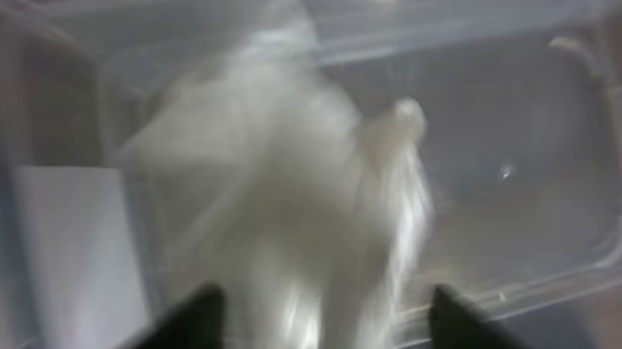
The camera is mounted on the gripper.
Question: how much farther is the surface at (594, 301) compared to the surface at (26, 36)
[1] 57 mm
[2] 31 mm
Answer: [2] 31 mm

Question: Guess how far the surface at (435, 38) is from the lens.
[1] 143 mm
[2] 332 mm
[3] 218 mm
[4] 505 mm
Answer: [3] 218 mm

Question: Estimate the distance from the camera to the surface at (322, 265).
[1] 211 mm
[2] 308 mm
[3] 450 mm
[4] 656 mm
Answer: [1] 211 mm

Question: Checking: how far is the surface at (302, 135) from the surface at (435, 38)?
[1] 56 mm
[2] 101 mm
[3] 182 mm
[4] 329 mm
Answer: [2] 101 mm

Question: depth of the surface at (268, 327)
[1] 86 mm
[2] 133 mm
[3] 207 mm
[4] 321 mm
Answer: [3] 207 mm

